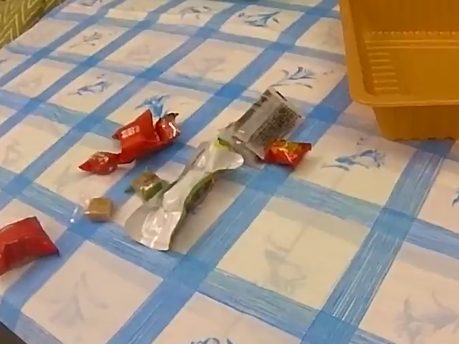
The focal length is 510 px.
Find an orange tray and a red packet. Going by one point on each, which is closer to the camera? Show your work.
Orange tray: at (446, 58), depth ≈ 53.2 cm
Red packet: at (18, 242), depth ≈ 40.9 cm
Depths: 40.9 < 53.2
Closer to the camera: red packet
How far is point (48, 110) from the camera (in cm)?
59.6
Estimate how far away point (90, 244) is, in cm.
43.0
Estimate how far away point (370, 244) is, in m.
0.38
